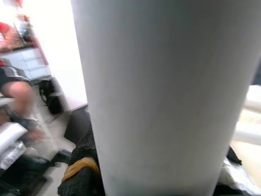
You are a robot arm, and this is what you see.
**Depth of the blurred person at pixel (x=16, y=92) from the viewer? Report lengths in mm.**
about 914mm

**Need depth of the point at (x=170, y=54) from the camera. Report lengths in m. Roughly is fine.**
about 0.04m

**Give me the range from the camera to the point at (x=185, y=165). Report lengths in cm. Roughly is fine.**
about 6cm

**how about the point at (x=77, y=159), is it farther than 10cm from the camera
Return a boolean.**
false

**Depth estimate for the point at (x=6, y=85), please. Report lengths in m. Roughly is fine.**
about 0.90m

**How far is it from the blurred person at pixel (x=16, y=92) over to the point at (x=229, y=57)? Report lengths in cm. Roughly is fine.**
about 110cm

